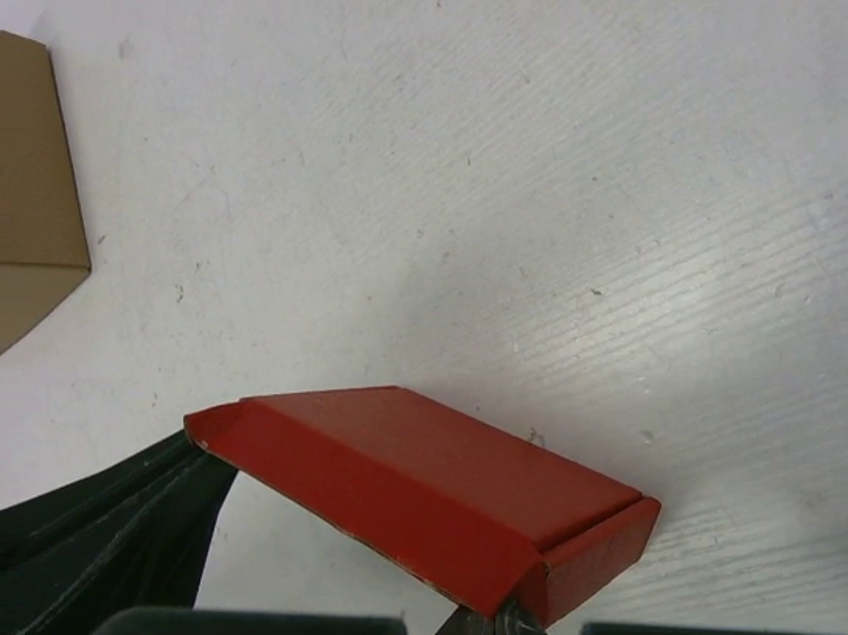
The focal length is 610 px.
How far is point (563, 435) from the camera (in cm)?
22.5
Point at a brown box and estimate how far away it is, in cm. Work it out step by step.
Position in the image: (42, 241)
Edges: (45, 47), (45, 315)
Size in the image = 315 − 47 = 268 px
True size ≈ 20.0 cm
Depth = focal length × true size / size in the image = 610 × 20.0 / 268 = 45.5 cm
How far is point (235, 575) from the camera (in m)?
0.357
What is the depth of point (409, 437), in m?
0.206
